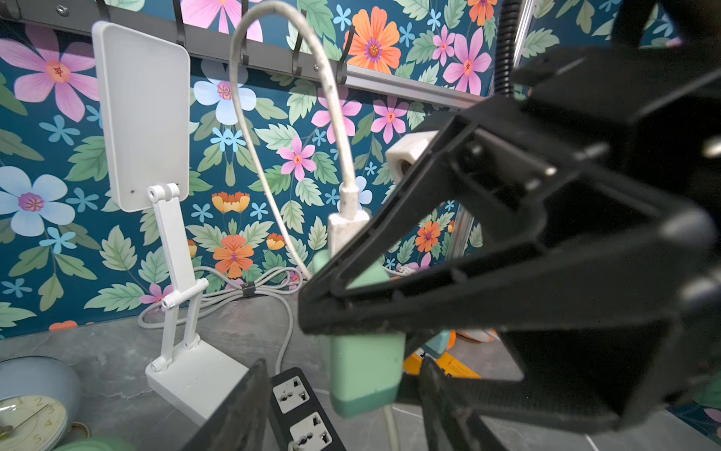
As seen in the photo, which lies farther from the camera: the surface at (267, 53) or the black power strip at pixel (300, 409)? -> The surface at (267, 53), by depth.
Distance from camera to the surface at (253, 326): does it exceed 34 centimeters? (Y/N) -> Y
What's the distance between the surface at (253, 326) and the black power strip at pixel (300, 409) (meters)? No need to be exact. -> approx 0.18 meters
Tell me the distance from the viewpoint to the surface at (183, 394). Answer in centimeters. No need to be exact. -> I'd say 29 centimeters.
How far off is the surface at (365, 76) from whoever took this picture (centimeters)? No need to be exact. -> 43 centimeters, roughly.
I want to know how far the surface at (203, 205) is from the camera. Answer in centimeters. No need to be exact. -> About 43 centimeters from the camera.
